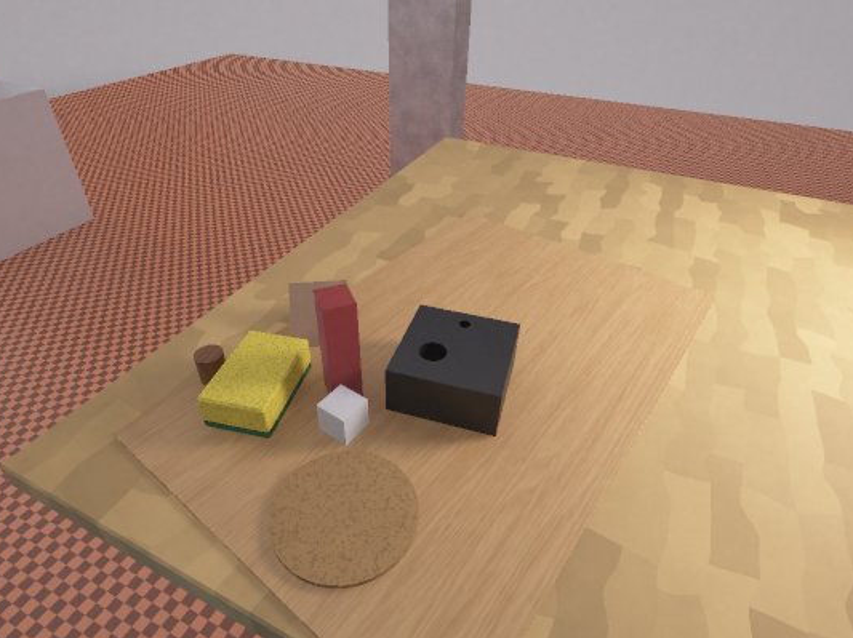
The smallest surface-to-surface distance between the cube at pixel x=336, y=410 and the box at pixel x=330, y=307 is 0.5 cm.
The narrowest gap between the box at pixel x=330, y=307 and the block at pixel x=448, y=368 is 2.3 cm.
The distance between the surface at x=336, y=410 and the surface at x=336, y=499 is 6.8 cm.
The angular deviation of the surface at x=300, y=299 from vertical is 54 deg.
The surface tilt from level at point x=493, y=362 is 0 deg.
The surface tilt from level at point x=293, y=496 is 0 deg.
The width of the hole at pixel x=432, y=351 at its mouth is 2.4 cm.
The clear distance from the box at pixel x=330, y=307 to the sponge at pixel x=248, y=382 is 2.0 cm.
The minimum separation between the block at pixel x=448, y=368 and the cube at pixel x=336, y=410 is 2.1 cm.
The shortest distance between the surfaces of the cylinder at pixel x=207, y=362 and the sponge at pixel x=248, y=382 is 0.9 cm.
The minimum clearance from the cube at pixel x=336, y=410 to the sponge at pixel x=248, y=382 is 3.5 cm.
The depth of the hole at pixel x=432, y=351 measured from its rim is 1.4 cm.
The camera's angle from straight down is 53 deg.
